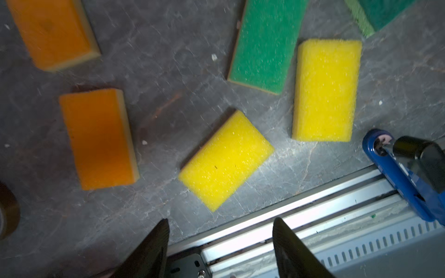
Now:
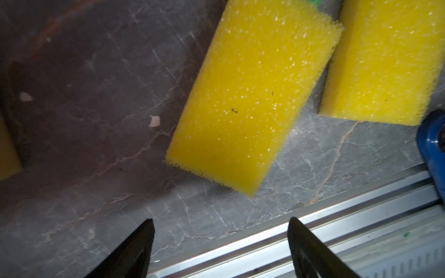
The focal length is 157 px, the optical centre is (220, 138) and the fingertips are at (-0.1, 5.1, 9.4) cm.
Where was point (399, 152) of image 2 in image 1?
[353, 157]
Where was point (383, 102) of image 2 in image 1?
[323, 131]
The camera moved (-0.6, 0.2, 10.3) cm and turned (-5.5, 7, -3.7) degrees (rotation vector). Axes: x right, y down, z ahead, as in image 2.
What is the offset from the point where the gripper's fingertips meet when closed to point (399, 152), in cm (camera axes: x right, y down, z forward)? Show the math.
Match in image 1: (353, 157)
Lens distortion: small
With the camera's turn undone = (353, 157) rotated by (5.5, -7, 3.7) degrees = (321, 148)
Shift in x = 321 - 399 = -78 px
Pixels from centre = 321 - 220 = 101 px
Depth = (focal length × move right - pixels from centre × move ahead) / shift = (157 × (-0.6) - 101 × 10.3) / (-78) = (-94.2 - 1040.3) / (-78) = -1134.5 / (-78) = 14.5 cm
Right of the camera = (x - centre x) × depth / focal length = (399 - 220) × 14.5 / 157 = 16.5 cm
Down from the camera = (y - centre y) × depth / focal length = (152 - 138) × 14.5 / 157 = 1.3 cm
From the fingertips = (right, down, depth) - fingertips = (16.5, 1.3, 14.5) - (-0.1, 5.1, 9.4) = (16.6, -3.8, 5.1) cm
Would closing now pinch that exact spot? no
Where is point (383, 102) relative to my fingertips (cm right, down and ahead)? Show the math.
Match in image 1: (323, 131)
Lens distortion: small
With the camera's turn undone = (323, 131) rotated by (5.5, -7, 3.7) degrees = (299, 122)
Shift in x = 299 - 383 = -84 px
Pixels from centre = 299 - 220 = 79 px
Depth = (focal length × move right - pixels from centre × move ahead) / shift = (157 × (-0.6) - 79 × 10.3) / (-84) = (-94.2 - 813.7) / (-84) = -907.9 / (-84) = 10.8 cm
Right of the camera ≈ 11.3 cm
Down from the camera ≈ -2.3 cm
From the fingertips = (right, down, depth) - fingertips = (11.3, -2.3, 10.8) - (-0.1, 5.1, 9.4) = (11.4, -7.4, 1.4) cm
Would closing now pinch that exact spot? no
